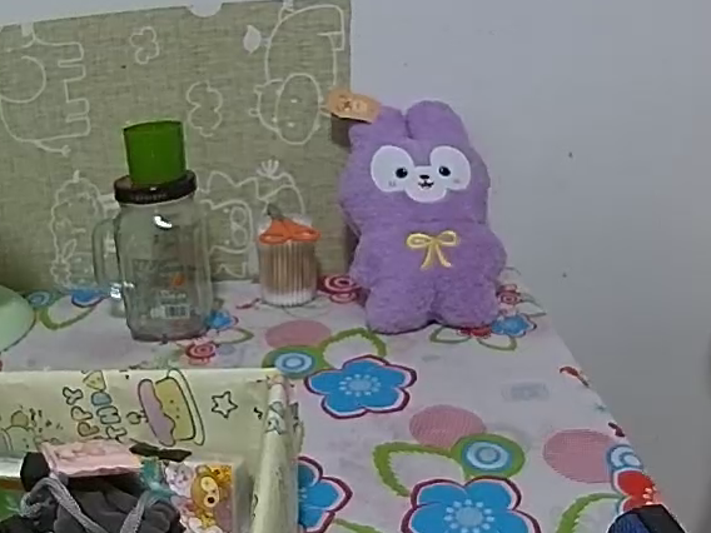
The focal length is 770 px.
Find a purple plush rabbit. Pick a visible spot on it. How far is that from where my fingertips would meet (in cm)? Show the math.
Where the fingertips would meet: at (292, 504), depth ~ 12.9 cm
Purple plush rabbit: at (413, 188), depth ~ 66.8 cm
Forward = object depth - fingertip depth = 66.8 - 12.9 = 53.9 cm
Right of the fingertips ~ 11.1 cm
Down from the fingertips ~ -12.8 cm
Straight-line distance = sqrt(forward**2 + right**2 + down**2) = sqrt(53.9**2 + 11.1**2 + (-12.8)**2) = 56.5 cm
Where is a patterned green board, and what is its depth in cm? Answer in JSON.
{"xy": [51, 91], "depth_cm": 73.6}
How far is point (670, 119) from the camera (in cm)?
74.4
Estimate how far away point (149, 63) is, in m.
0.728
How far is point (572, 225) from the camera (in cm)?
78.9
